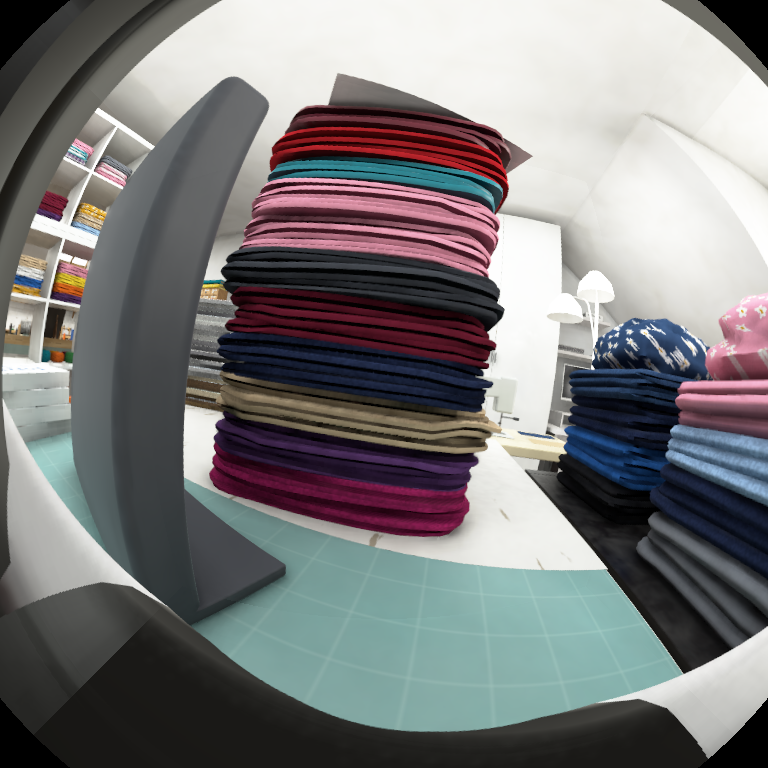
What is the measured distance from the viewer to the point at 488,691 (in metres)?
0.100

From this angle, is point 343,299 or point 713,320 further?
point 713,320

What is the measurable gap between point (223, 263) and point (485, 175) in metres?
3.999

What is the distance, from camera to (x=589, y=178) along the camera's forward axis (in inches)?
53.97

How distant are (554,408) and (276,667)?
9.916 feet

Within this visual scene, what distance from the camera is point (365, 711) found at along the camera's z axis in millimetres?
87

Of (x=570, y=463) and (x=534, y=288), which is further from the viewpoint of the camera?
(x=534, y=288)

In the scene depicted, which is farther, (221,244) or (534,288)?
(221,244)

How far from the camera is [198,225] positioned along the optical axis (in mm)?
107

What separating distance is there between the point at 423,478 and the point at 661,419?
0.383 meters

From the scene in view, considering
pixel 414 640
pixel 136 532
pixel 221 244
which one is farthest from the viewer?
pixel 221 244

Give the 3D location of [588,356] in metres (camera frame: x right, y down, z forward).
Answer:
(1.895, -0.255, 2.317)

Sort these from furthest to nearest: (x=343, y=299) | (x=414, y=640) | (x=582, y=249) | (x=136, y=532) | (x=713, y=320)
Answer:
(x=582, y=249), (x=713, y=320), (x=343, y=299), (x=414, y=640), (x=136, y=532)

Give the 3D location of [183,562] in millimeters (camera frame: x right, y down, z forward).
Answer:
(-110, 98, 117)

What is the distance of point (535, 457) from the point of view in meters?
1.001

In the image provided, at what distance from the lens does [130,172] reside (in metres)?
1.075

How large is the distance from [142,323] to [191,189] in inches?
2.57

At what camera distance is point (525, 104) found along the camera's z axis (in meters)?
0.975

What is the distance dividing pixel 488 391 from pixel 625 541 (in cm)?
98.7

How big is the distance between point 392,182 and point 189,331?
0.978ft

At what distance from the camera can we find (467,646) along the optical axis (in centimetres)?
14.1

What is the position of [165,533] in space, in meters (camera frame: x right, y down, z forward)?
(-0.110, 0.075, 0.109)

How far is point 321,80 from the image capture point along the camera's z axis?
101.4 centimetres
